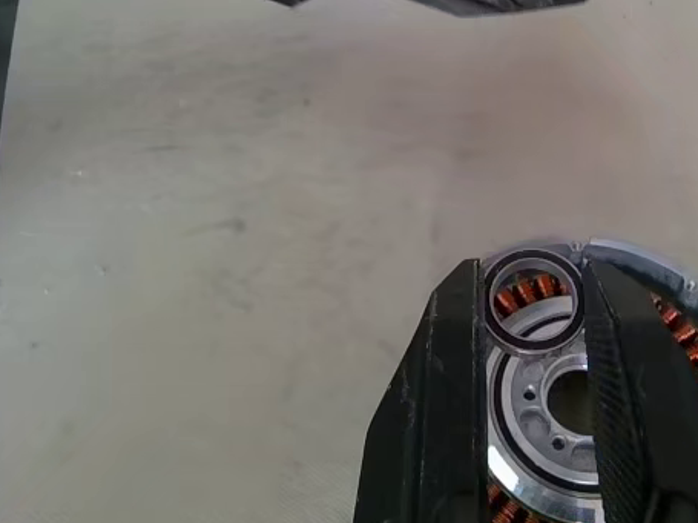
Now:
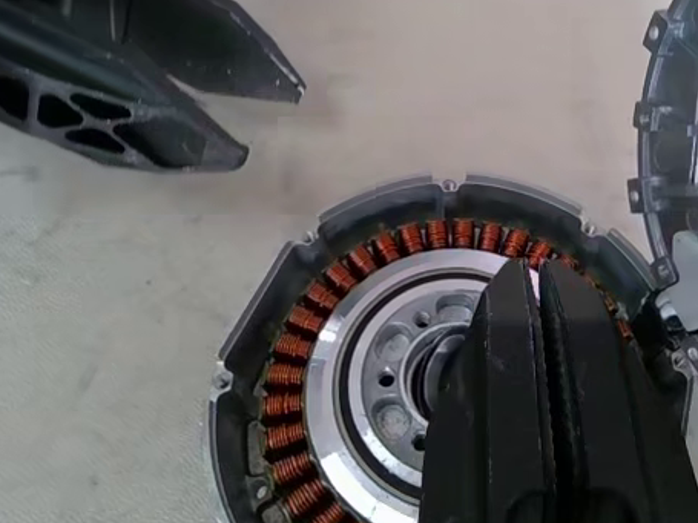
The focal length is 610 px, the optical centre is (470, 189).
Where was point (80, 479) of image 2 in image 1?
[288, 461]
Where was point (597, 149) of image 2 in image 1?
[693, 217]
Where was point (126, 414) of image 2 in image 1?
[319, 415]
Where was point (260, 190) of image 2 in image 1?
[414, 244]
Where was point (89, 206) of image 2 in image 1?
[281, 251]
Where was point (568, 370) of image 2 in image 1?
on the gripper
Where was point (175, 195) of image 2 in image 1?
[346, 245]
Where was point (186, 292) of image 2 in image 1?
[359, 322]
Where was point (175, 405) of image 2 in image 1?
[355, 411]
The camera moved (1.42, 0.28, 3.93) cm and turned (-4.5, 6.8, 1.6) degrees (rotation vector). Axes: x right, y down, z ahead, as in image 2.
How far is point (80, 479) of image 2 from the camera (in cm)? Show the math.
In image 1: (288, 461)
Lens distortion: too large to triangulate
Estimated depth ≈ 12.7 cm
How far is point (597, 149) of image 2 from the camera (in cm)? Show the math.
In image 1: (693, 217)
Lens distortion: small
Without the rotation = (693, 217) rotated by (4.5, -6.8, -1.6) degrees = (614, 164)
Shift in x = 614 - 597 = 17 px
Pixels from centre = 614 - 470 = 144 px
Depth = (focal length · move right - pixels from centre · move ahead) / shift = (610 · 1.42 - 144 · 3.93) / 17 = (866.2 - 565.92) / 17 = 300.28 / 17 = 17.7 cm
